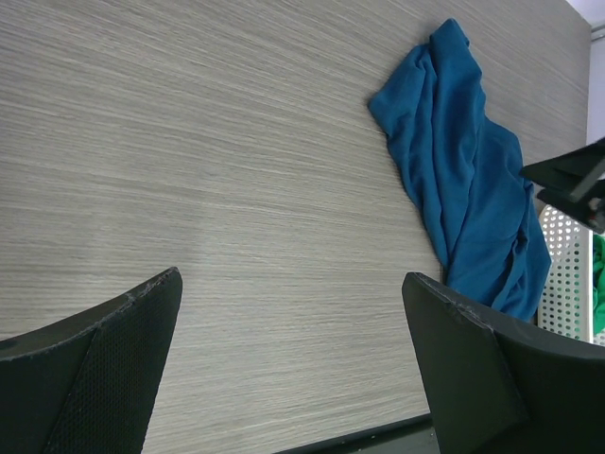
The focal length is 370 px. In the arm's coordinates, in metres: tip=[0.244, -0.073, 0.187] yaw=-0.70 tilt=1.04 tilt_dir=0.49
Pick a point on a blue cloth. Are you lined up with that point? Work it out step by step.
Blue cloth: pixel (458, 161)
Where the gripper would land if lowered vertically: (177, 261)
Gap right in the picture ≈ 0.305 m
Gap up in the picture ≈ 0.112 m
Picture right, in the arm's axes = (cos(yaw), sin(yaw)) = (cos(-0.70), sin(-0.70)) = (0.765, -0.644)
Picture up, in the arm's axes = (-sin(yaw), cos(yaw)) = (0.644, 0.765)
Move = gap right * picture right + gap up * picture up = 0.305 * (0.765, -0.644) + 0.112 * (0.644, 0.765) = (0.305, -0.111) m
Target = tip + move = (0.244, -0.073) + (0.305, -0.111) = (0.549, -0.184) m
Length of the move = sqrt(0.305^2 + (-0.111)^2) = 0.325 m
Lined up (within 0.02 m)? 0.325 >= 0.02, so no
